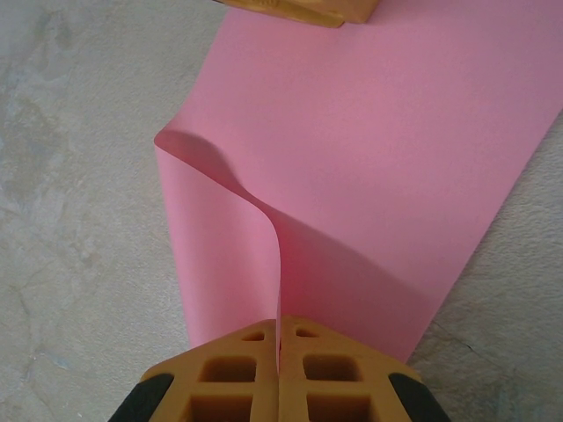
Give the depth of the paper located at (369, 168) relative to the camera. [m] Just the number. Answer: 0.088
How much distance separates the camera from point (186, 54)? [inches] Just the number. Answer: 4.8
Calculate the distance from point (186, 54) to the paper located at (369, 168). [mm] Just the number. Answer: 79
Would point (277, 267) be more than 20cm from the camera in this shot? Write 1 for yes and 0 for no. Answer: 0
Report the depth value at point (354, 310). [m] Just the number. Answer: 0.087
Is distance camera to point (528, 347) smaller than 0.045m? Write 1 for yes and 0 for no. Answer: 0
